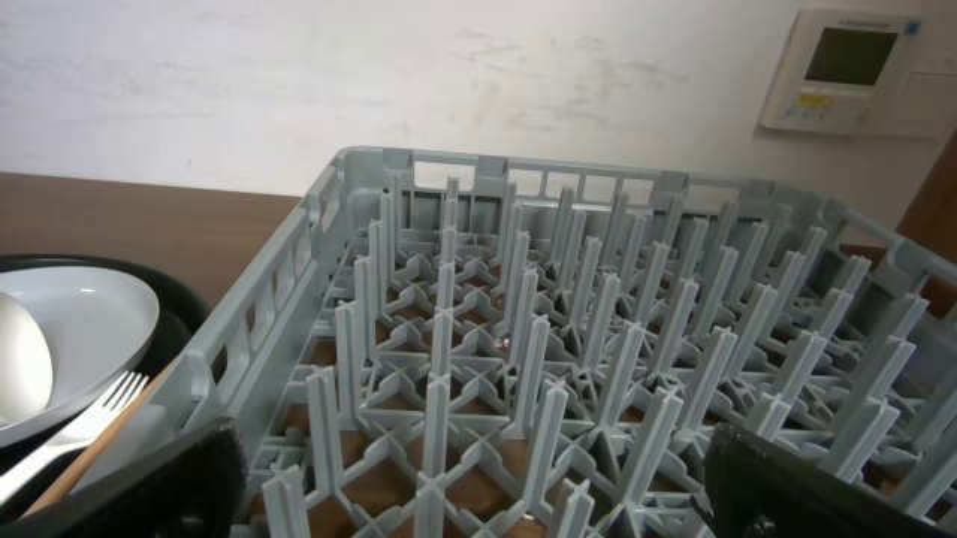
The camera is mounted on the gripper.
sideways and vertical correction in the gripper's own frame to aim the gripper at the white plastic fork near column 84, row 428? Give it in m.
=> Left by 0.226 metres / down by 0.129 metres.
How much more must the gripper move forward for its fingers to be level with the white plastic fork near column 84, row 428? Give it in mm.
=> ~141 millimetres.
